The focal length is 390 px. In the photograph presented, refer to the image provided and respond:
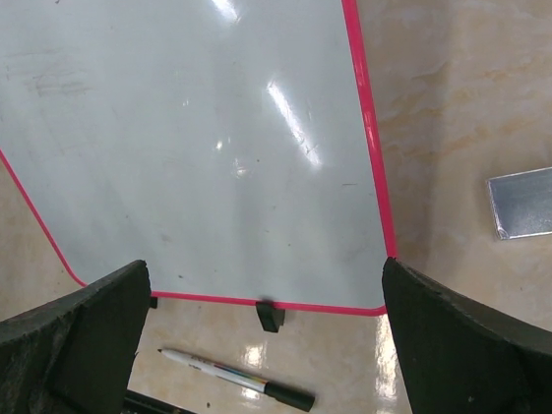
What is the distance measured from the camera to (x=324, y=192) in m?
0.235

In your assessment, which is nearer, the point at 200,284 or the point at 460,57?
the point at 460,57

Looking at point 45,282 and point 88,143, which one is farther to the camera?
point 45,282

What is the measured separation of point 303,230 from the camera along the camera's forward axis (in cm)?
25.6

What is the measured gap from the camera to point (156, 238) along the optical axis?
12.75 inches

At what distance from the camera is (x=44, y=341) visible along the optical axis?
0.080 m

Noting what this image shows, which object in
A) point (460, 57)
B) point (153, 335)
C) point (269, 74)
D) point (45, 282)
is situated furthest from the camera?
point (45, 282)

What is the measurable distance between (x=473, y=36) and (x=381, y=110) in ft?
0.267

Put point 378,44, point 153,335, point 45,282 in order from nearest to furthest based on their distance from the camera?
1. point 378,44
2. point 153,335
3. point 45,282

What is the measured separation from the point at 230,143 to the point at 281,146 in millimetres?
35

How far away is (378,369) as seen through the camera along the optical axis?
28.9 cm

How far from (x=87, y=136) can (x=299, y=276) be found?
0.195m

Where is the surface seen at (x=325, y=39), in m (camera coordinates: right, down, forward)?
(0.024, -0.083, 0.193)

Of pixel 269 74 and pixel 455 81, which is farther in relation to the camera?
pixel 455 81

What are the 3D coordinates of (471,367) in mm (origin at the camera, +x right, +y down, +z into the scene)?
(43, 35, 82)

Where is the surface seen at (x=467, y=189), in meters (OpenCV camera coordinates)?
(0.136, -0.013, 0.272)

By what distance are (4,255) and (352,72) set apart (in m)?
0.567

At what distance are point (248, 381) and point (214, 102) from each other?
23.9cm

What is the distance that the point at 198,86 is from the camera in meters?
0.235

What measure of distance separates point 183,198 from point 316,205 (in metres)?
0.105

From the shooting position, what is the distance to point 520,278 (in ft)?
0.827

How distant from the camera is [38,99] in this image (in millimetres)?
300

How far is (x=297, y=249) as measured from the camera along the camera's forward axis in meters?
0.266
